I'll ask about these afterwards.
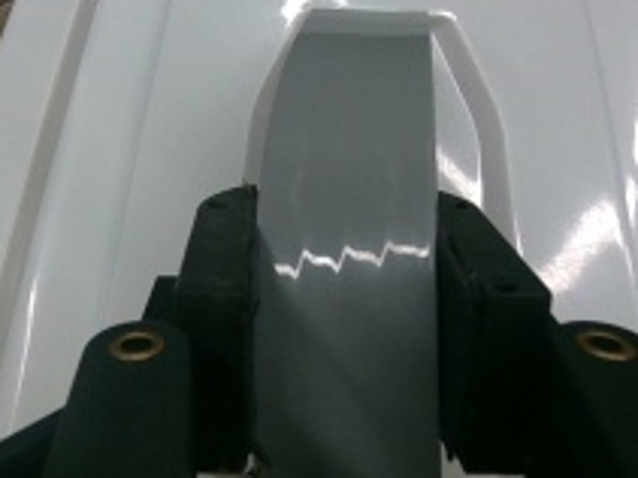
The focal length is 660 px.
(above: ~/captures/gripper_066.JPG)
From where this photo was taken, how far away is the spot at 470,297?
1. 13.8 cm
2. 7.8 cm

2. 7.8 cm

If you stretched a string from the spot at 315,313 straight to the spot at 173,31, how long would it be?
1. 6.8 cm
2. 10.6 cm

2. 10.6 cm

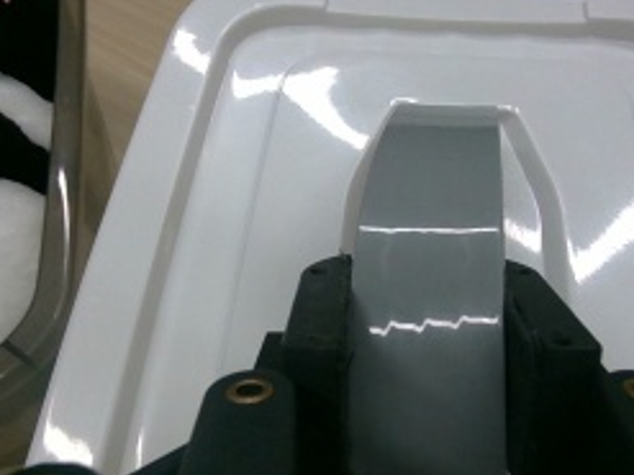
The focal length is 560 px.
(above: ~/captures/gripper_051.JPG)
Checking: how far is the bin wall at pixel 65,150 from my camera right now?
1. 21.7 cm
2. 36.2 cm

1. 21.7 cm

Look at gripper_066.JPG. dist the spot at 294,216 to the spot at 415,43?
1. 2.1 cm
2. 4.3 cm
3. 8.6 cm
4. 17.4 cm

2. 4.3 cm

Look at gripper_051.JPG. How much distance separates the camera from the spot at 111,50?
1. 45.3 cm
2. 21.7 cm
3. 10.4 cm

1. 45.3 cm

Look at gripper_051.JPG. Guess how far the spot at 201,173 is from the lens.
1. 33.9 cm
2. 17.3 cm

2. 17.3 cm

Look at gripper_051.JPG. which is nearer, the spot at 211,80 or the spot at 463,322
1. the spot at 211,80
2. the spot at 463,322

2. the spot at 463,322

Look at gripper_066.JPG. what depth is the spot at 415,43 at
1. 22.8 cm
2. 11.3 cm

2. 11.3 cm

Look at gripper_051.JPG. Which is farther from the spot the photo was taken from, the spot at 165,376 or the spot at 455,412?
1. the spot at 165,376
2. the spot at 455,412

1. the spot at 165,376

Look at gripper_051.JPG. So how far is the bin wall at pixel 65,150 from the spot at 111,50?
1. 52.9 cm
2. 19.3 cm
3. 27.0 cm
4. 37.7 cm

3. 27.0 cm

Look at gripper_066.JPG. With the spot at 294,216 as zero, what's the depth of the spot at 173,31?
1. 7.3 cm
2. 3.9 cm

1. 7.3 cm

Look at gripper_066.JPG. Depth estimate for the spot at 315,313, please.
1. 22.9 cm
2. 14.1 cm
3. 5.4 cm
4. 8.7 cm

4. 8.7 cm

